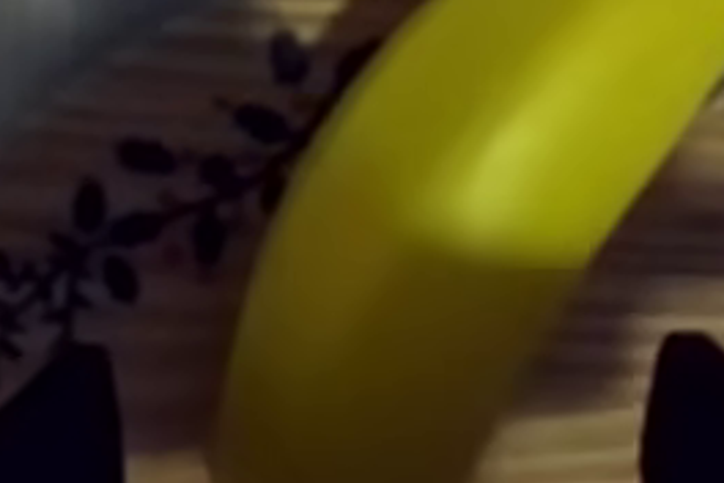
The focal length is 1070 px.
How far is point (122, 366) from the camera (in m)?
0.158
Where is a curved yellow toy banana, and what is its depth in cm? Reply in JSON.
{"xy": [519, 149], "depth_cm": 11.3}
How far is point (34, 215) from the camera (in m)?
0.146
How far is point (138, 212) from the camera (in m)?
0.148
